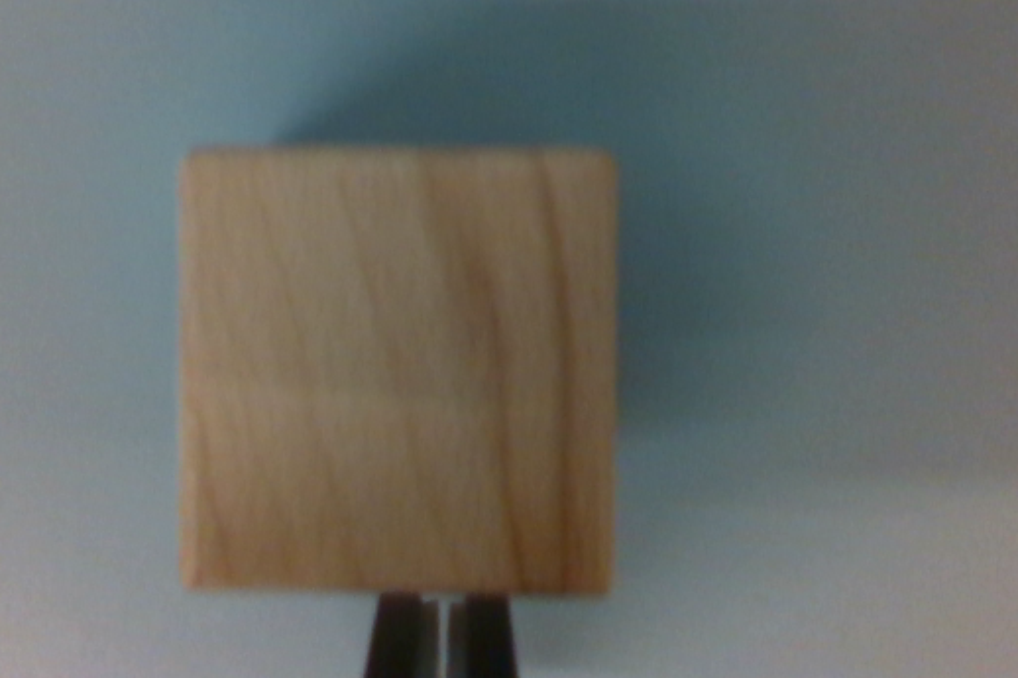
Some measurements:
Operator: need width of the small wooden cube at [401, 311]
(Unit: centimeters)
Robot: Approx. 4.3 centimeters
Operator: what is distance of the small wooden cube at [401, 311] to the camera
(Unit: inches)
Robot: Approx. 4.6 inches
